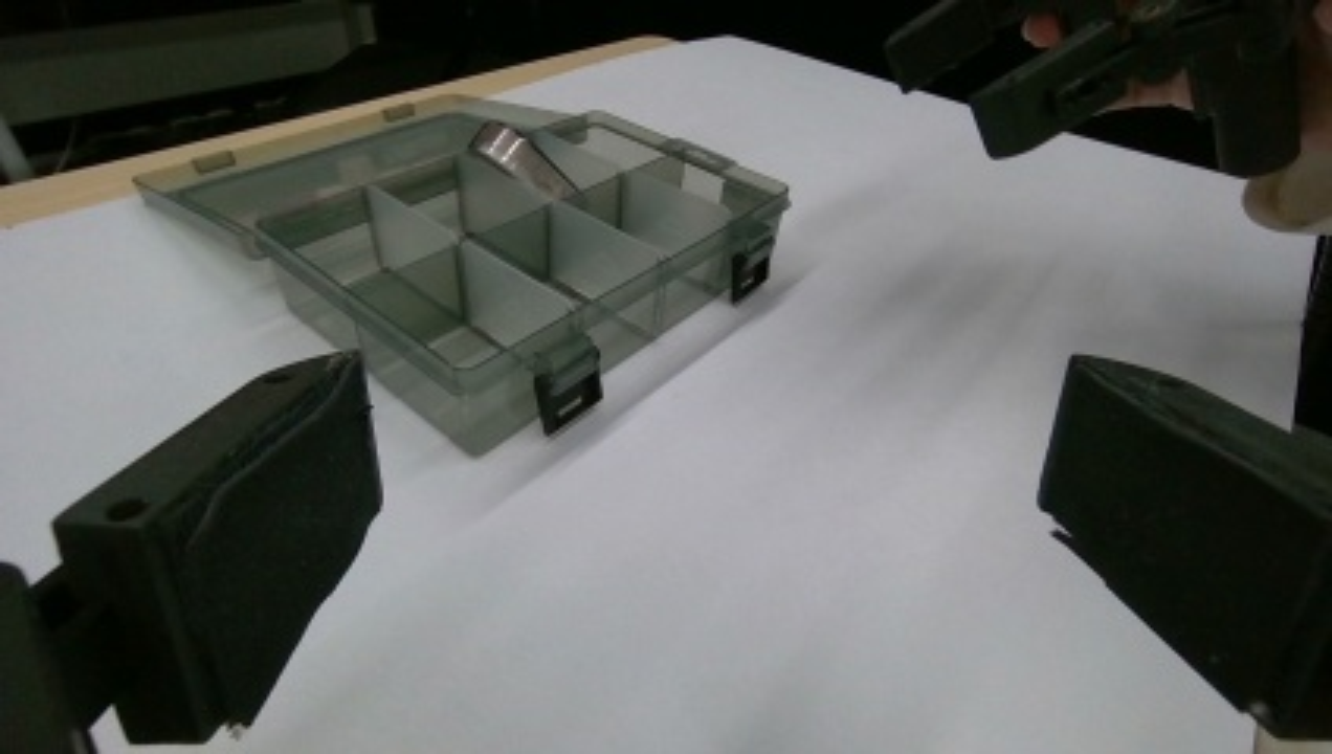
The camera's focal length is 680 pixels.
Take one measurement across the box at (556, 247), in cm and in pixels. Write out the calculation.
Real size ~ 22.4 cm
Edge pixels: (300, 317), (785, 185)
Size in pixels = sqrt((785 - 300)**2 + (317 - 185)**2) = 503 px
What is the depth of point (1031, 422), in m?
0.276
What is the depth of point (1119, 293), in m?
0.363
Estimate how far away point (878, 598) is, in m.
0.207
